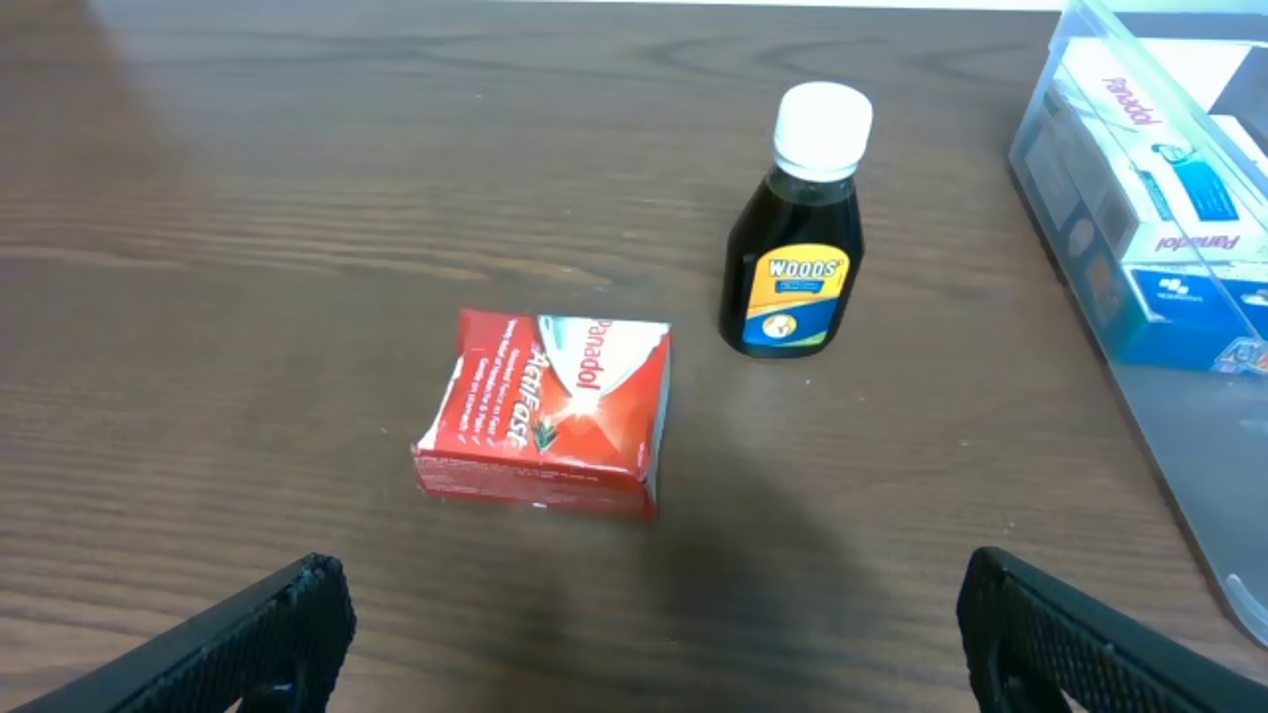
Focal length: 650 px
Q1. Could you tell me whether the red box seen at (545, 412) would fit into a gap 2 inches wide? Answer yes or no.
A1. no

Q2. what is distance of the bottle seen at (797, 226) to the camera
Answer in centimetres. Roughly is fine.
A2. Close to 23 centimetres.

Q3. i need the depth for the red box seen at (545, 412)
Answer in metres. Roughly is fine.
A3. Close to 0.22 metres.

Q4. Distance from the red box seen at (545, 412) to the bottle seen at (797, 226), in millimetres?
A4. Close to 111 millimetres.

